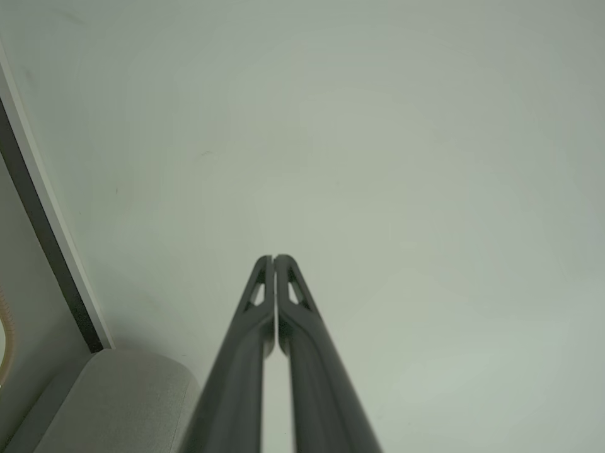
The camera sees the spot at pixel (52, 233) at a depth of 0.590 meters.
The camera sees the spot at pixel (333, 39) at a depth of 0.478 meters.
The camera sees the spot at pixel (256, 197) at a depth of 0.594 meters.
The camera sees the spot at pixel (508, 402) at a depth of 0.969 meters.
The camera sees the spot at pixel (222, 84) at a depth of 0.494 meters.
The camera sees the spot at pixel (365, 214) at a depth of 0.626 meters.
